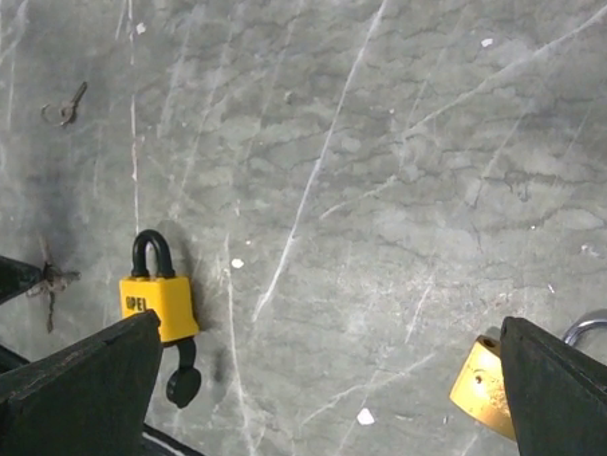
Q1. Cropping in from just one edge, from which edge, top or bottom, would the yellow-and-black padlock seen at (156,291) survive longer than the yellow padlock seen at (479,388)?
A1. bottom

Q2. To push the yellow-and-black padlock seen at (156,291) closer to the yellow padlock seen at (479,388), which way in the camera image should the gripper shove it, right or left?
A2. right

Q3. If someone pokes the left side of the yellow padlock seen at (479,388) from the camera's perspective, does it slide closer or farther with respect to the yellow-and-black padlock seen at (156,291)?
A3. farther

